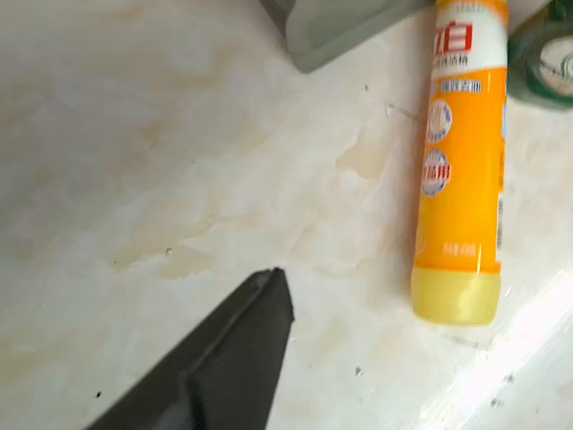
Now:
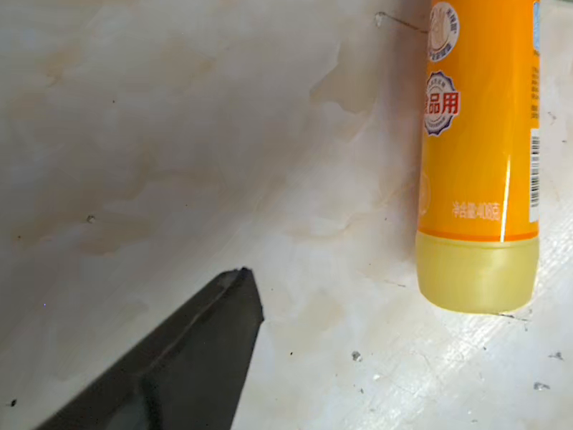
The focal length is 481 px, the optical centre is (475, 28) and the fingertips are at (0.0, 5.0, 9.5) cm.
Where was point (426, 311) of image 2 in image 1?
[413, 337]
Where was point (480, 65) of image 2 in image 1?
[466, 145]
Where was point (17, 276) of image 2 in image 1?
[111, 292]
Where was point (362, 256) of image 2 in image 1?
[367, 290]
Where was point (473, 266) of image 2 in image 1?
[455, 289]
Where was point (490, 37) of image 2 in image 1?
[473, 126]
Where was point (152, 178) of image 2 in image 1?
[217, 221]
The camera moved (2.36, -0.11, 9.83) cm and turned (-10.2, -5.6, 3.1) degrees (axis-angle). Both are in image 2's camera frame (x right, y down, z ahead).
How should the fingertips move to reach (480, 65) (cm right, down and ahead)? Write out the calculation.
Same point in image 1: (466, 145)
Lens distortion: small
With the camera's turn undone = (466, 145) rotated by (10.2, 5.6, -3.1) degrees = (517, 56)
Shift in x = 517 - 480 = 37 px
Pixels from centre = 517 - 475 = 42 px
Depth = (focal length · move right - pixels from centre · move ahead) / shift = (481 · 2.36 - 42 · 9.83) / 37 = (1135.16 - 412.86) / 37 = 722.3 / 37 = 19.5 cm
Right of the camera = (x - centre x) · depth / focal length = (480 - 475) · 19.5 / 481 = 0.2 cm
Down from the camera = (y - centre y) · depth / focal length = (65 - 28) · 19.5 / 481 = 1.5 cm
Offset = (right, down, depth) - fingertips = (0.2, 1.5, 19.5) - (0.0, 5.0, 9.5) = (0.2, -3.5, 10.0) cm
Between the fingers? no
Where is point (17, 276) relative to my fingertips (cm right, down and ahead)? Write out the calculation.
Same point in image 1: (111, 292)
Lens distortion: small
With the camera's turn undone = (111, 292) rotated by (10.2, 5.6, -3.1) degrees = (214, 193)
Shift in x = 214 - 17 = 197 px
Pixels from centre = 214 - 475 = -261 px
Depth = (focal length · move right - pixels from centre · move ahead) / shift = (481 · 2.36 - (-261) · 9.83) / 197 = (1135.16 - (-2565.63)) / 197 = 3700.79 / 197 = 18.8 cm
Right of the camera ≈ -18.0 cm
Down from the camera ≈ 9.1 cm
Offset = (right, down, depth) - fingertips = (-18.0, 9.1, 18.8) - (0.0, 5.0, 9.5) = (-18.0, 4.1, 9.3) cm
Between the fingers? no
